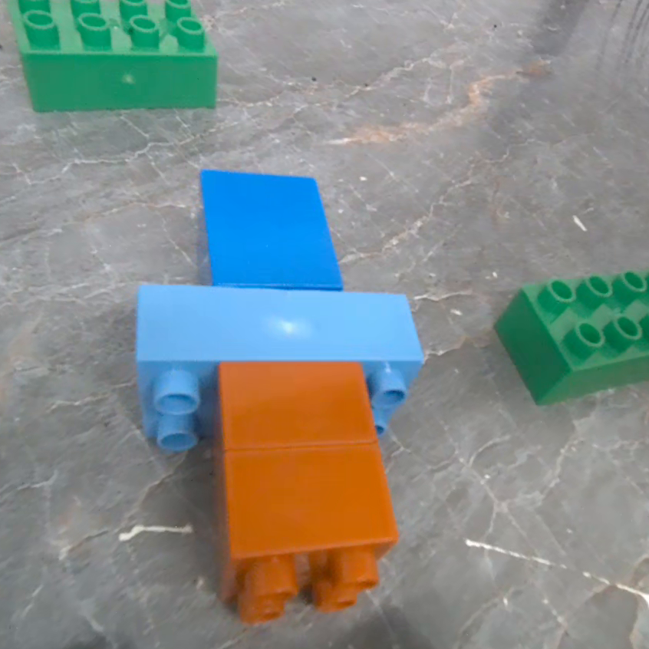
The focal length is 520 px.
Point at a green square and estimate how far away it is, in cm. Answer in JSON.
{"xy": [111, 52], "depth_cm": 17.2}
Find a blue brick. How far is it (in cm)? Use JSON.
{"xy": [270, 247], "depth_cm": 12.7}
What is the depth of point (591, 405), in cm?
17.2
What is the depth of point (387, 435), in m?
0.146
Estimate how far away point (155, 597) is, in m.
0.110
